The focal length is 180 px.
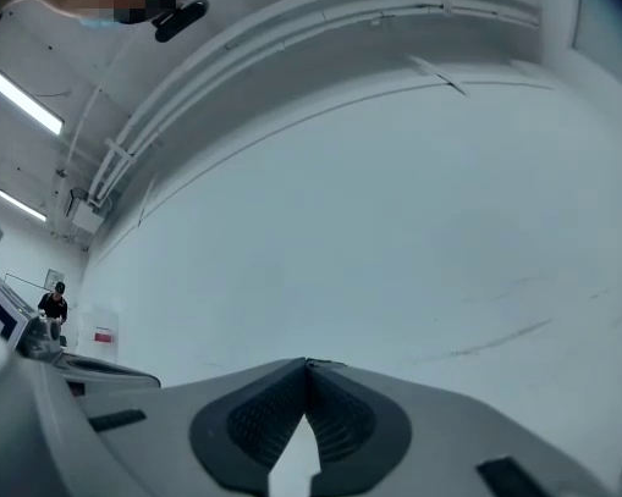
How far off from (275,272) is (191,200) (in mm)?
868

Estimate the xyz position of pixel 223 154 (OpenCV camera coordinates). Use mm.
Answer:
(-590, -649, 1119)

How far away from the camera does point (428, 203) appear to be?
1.581 feet

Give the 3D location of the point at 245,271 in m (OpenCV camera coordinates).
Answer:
(-0.232, 0.080, 0.619)

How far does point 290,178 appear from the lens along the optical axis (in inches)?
28.93

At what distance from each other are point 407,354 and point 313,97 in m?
1.427

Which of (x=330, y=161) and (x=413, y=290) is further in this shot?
(x=330, y=161)

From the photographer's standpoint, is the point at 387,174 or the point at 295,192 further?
the point at 295,192

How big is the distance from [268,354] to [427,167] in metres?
0.762

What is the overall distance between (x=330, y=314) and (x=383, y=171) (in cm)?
49.1

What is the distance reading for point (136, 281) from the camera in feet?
3.172

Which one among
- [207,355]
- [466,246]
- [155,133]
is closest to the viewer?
[466,246]

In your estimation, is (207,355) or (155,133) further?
(155,133)

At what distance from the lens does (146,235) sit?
1170 millimetres

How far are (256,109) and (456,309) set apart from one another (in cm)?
178.8

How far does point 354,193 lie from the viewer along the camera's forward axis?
0.589m

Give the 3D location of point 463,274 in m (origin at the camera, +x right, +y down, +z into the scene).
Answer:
(0.373, 0.056, 0.374)

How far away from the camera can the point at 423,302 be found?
385 mm

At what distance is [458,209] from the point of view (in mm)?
440

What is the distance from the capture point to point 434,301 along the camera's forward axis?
37.7 centimetres

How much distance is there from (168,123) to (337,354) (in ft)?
6.710

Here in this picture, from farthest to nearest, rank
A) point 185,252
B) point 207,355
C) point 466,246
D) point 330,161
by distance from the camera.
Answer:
1. point 185,252
2. point 330,161
3. point 207,355
4. point 466,246

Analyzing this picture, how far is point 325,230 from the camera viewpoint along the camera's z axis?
56.8 centimetres
